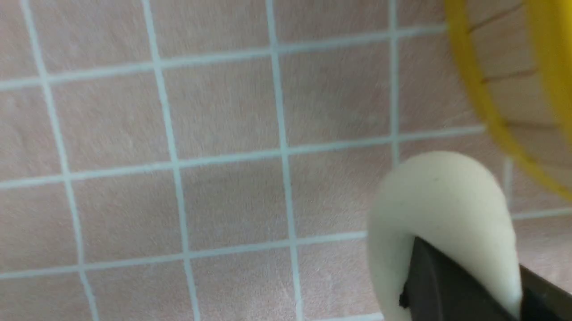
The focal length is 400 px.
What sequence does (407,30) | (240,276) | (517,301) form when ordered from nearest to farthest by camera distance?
(517,301) → (407,30) → (240,276)

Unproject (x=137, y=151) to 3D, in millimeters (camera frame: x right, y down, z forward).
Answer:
(-62, -6, 167)

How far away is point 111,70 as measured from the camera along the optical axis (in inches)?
6.26

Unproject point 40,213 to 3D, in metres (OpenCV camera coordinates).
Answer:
(-0.105, 0.020, 0.171)

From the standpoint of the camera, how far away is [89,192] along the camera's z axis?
170mm

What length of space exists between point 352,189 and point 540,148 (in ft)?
0.231

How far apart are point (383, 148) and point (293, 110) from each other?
0.134 feet

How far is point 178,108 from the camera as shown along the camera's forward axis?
0.535ft

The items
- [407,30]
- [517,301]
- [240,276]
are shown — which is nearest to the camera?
[517,301]

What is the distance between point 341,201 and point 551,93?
0.086 m

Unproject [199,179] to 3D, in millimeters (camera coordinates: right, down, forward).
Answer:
(-38, 6, 170)

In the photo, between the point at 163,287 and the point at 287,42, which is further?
the point at 163,287

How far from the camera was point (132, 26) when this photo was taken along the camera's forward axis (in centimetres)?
15.5

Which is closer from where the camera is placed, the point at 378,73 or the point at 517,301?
the point at 517,301

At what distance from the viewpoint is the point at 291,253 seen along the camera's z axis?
6.99 inches

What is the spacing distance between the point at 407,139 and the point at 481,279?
0.310 feet

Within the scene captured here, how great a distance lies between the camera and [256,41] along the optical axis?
0.158 m

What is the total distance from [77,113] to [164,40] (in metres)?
0.046

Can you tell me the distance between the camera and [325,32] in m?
0.157

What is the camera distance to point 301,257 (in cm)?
17.8

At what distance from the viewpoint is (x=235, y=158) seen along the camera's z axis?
16.8 centimetres

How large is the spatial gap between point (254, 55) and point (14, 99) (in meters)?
0.097
